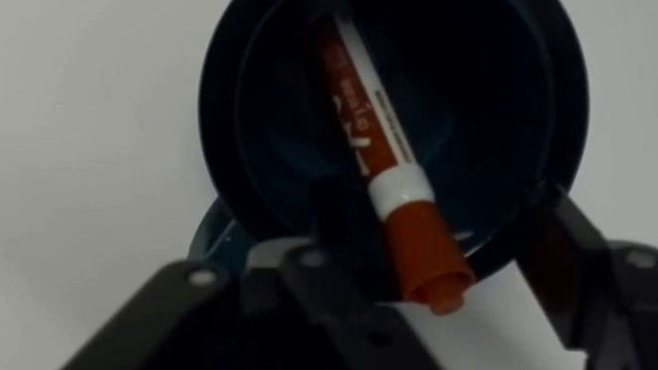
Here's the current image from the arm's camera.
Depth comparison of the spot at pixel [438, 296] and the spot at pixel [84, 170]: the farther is the spot at pixel [84, 170].
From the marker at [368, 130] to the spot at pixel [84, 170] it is 12.6cm.
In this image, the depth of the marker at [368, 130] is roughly 20.7cm.
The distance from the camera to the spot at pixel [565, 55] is 19.0cm.
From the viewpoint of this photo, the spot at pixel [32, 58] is 26.4cm away.
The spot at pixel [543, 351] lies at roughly 31.5cm from the camera.
